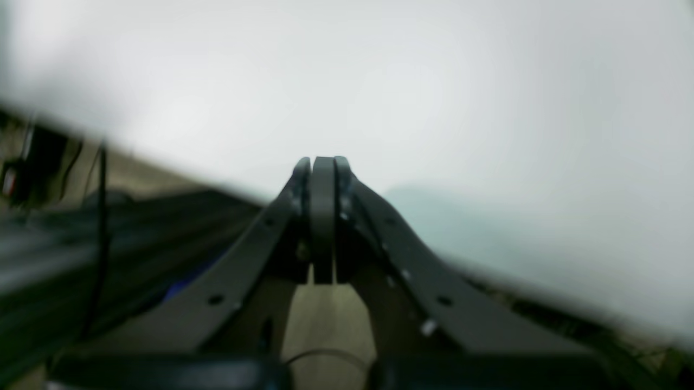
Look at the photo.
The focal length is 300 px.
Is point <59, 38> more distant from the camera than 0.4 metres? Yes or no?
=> No.
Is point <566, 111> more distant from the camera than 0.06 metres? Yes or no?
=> Yes.
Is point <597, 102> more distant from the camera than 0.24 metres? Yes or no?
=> No.
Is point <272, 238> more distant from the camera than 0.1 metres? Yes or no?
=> No.
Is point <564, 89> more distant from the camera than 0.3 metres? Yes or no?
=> No.
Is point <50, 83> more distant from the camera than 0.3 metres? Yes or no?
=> No.
